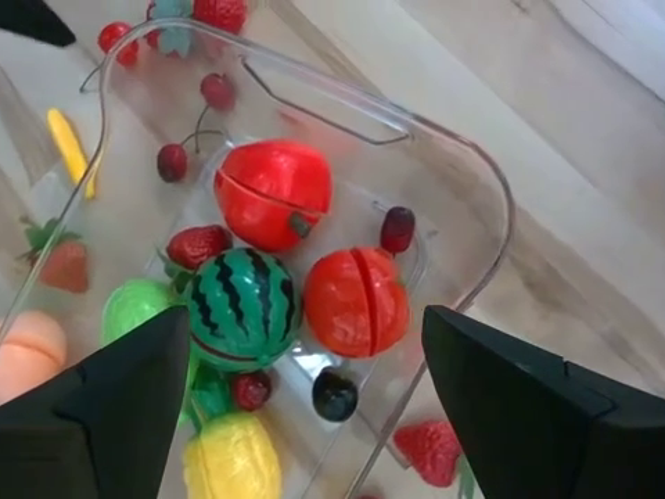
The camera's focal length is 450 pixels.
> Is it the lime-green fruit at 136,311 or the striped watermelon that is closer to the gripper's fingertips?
striped watermelon
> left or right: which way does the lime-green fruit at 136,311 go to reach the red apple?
right
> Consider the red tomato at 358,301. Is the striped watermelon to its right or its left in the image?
left
